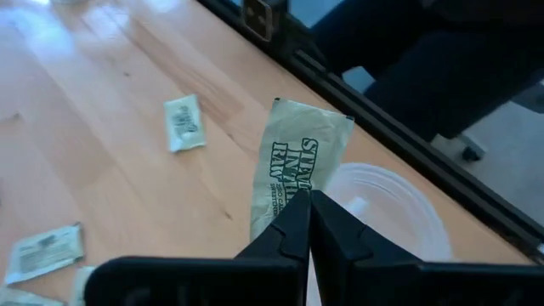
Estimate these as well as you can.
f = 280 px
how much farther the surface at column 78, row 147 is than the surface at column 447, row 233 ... 1.9 inches.
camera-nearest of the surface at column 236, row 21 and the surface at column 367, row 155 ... The surface at column 367, row 155.
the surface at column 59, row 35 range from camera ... 13.3 inches.
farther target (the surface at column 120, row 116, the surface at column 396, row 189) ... The surface at column 120, row 116.
